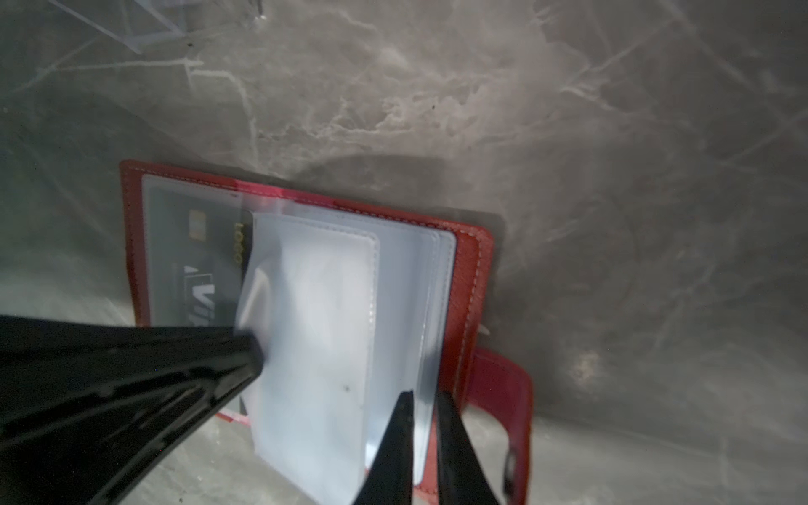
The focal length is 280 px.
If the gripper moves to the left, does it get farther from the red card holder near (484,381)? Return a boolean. True
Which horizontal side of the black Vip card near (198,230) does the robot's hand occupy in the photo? Right
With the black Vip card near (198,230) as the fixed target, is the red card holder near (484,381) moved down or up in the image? Up
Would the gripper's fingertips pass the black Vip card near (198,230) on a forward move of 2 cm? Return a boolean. False
